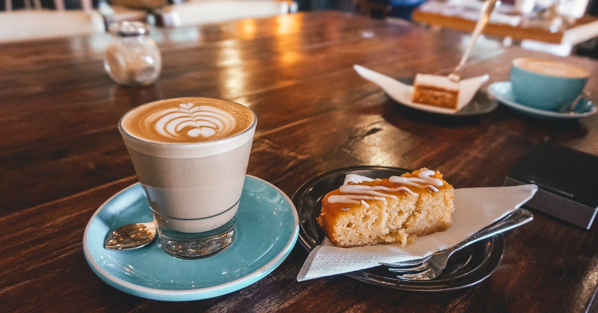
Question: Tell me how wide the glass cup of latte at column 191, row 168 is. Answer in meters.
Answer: 0.072 meters

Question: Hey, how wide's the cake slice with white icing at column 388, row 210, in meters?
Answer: 0.043 meters

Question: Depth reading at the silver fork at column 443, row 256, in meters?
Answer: 0.333 meters

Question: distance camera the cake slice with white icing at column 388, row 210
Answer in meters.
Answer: 0.347 meters

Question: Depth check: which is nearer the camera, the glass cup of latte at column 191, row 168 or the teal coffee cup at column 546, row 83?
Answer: the glass cup of latte

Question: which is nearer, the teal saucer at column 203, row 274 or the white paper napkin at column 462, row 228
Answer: the teal saucer

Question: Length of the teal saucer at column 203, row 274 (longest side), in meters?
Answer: 0.134 meters

